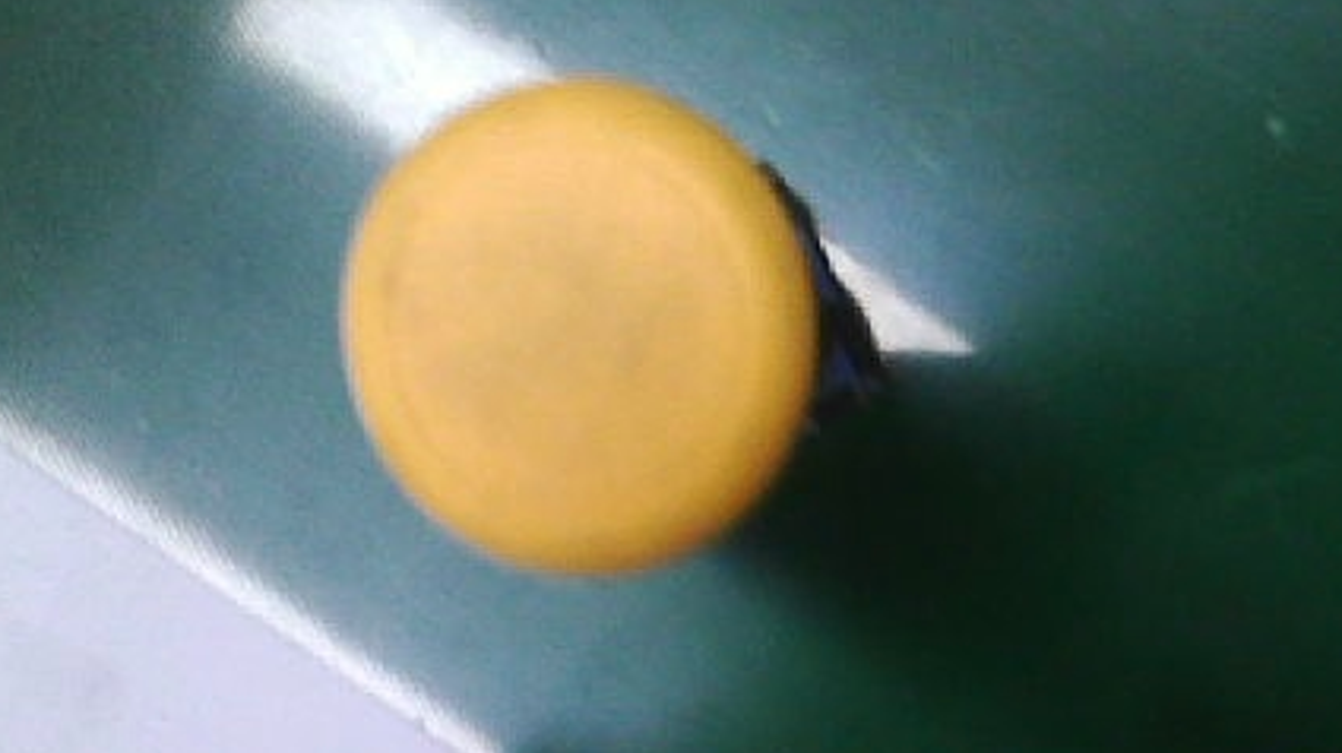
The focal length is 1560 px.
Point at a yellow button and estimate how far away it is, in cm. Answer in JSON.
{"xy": [583, 308], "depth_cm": 9.4}
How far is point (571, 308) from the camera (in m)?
0.094
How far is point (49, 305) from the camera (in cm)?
20.3
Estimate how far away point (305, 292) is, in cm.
20.0
